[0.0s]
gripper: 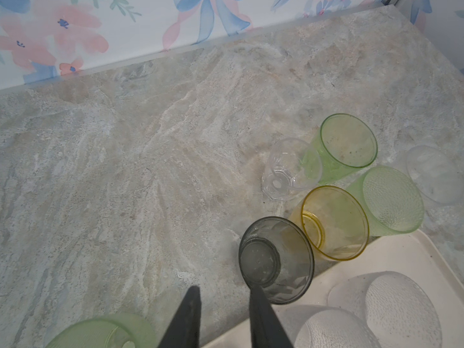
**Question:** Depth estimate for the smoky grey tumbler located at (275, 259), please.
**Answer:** 273 mm

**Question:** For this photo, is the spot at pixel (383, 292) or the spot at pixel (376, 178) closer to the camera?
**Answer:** The spot at pixel (383, 292)

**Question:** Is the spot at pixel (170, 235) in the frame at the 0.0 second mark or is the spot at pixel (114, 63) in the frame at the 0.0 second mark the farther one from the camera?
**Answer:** The spot at pixel (114, 63) in the frame at the 0.0 second mark

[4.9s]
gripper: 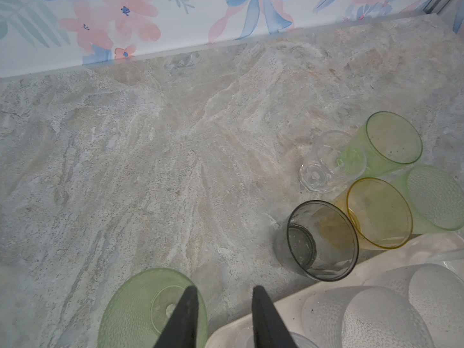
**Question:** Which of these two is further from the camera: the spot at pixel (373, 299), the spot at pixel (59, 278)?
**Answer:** The spot at pixel (59, 278)

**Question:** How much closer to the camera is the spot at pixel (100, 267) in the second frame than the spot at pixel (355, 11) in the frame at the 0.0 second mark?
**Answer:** 269 mm

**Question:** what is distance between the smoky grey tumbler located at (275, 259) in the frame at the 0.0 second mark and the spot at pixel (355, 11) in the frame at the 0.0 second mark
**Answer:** 583 mm

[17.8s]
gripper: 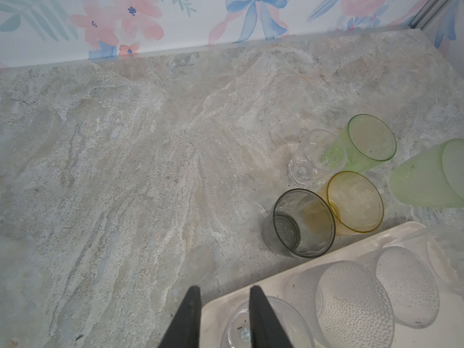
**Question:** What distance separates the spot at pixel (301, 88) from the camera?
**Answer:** 439 mm

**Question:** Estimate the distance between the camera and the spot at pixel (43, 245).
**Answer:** 267 mm

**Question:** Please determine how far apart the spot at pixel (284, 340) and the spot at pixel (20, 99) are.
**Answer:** 473 mm

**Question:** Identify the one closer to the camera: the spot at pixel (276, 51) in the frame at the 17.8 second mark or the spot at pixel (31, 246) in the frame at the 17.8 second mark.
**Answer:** The spot at pixel (31, 246) in the frame at the 17.8 second mark

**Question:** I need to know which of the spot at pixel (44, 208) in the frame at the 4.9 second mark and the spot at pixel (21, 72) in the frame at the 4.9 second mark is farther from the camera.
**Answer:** The spot at pixel (21, 72) in the frame at the 4.9 second mark

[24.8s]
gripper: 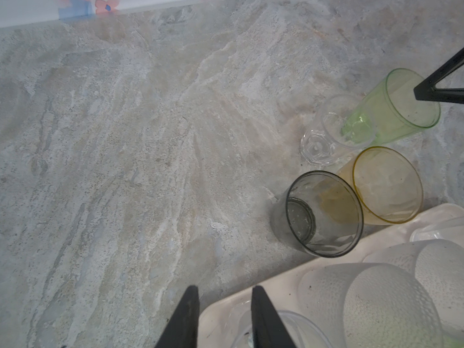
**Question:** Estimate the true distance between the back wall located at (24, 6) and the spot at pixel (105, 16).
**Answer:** 108 mm

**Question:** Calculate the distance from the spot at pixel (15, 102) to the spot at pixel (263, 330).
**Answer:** 380 mm

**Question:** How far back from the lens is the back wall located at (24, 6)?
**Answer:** 310 mm

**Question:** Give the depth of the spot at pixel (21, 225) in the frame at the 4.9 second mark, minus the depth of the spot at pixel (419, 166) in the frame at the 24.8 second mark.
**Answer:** -61 mm

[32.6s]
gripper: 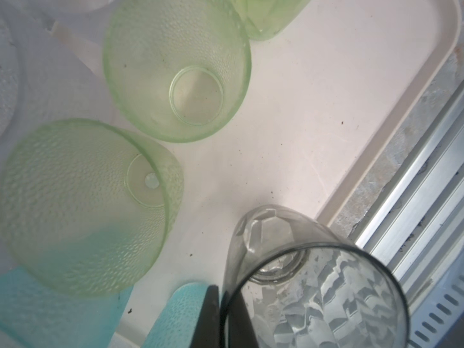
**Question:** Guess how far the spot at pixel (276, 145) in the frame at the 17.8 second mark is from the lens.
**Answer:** 379 mm

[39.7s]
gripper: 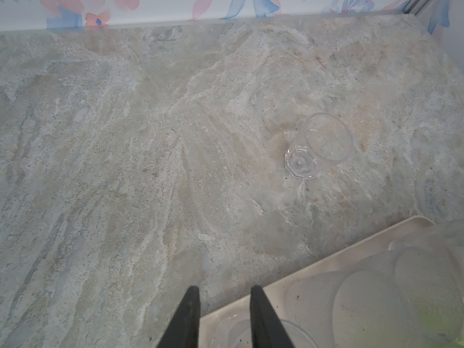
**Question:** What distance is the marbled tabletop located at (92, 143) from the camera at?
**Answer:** 270 mm

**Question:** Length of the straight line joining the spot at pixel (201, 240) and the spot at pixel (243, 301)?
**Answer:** 76 mm

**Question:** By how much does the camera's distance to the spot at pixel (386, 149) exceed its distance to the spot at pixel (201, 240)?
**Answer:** 119 mm

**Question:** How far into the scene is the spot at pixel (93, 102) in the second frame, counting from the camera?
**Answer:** 339 mm

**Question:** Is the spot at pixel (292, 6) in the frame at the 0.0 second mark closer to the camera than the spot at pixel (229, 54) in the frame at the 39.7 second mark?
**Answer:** No

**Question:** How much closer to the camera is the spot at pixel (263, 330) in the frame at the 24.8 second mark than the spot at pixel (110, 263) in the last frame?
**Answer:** 159 mm

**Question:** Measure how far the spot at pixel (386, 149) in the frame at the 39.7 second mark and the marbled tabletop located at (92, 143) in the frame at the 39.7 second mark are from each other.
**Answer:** 452 mm

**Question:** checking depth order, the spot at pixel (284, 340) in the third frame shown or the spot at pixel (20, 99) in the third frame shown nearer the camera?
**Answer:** The spot at pixel (284, 340) in the third frame shown

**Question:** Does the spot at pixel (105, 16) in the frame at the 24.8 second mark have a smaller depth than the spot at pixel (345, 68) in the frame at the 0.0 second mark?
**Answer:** Yes

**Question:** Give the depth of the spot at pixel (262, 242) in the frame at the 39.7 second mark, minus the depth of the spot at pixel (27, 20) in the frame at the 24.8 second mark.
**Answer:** -42 mm

